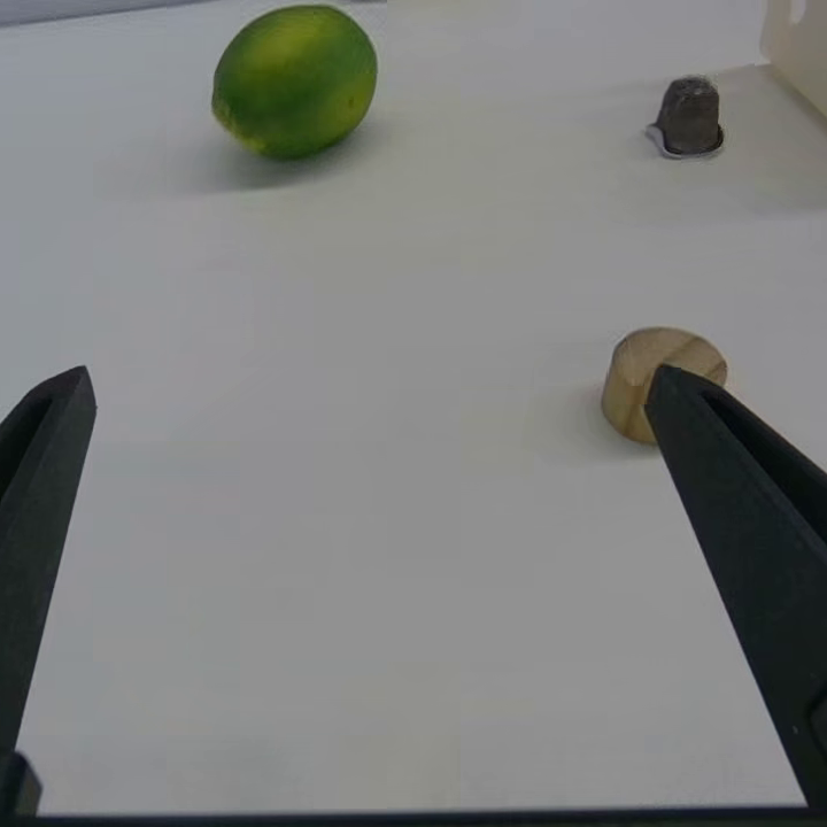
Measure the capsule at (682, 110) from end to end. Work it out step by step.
True span ≈ 3.6 cm
Edge pixels: (678, 78), (690, 159)
Apparent span = sqrt((690 - 678)^2 + (159 - 78)^2) = 82 px
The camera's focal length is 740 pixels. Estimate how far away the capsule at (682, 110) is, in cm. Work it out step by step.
Depth = focal length * true span / apparent span = 740 * 3.6 / 82 = 32.5 cm
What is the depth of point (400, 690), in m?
0.181
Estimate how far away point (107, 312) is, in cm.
30.0
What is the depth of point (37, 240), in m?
0.345
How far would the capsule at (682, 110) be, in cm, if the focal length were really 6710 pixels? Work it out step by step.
Depth = focal length * true span / apparent span = 6710 * 3.6 / 82 = 294.6 cm
